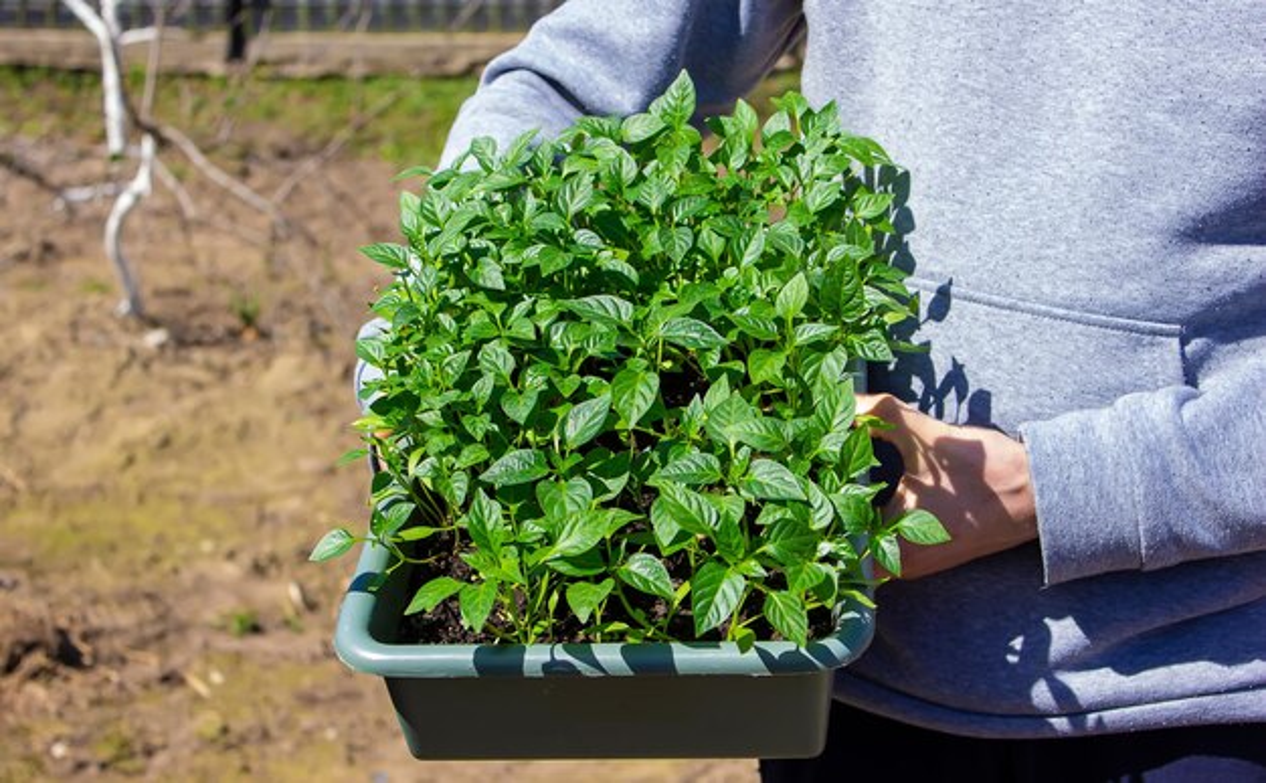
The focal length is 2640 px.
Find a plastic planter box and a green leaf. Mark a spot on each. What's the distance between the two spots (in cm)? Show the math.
Plastic planter box: at (593, 688), depth ≈ 101.3 cm
Green leaf: at (714, 595), depth ≈ 99.3 cm
Offset across the image ≈ 5.9 cm
Depth offset = 101.3 − 99.3 = 2.0 cm
Distance = √(offset across the image² + depth offset²) = √(5.9² + 2.0²) = 6.2 cm
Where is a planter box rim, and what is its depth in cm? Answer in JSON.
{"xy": [581, 654], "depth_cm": 99.4}
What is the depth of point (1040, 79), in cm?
116.4
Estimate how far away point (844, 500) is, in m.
1.011
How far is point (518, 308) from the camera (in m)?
1.079
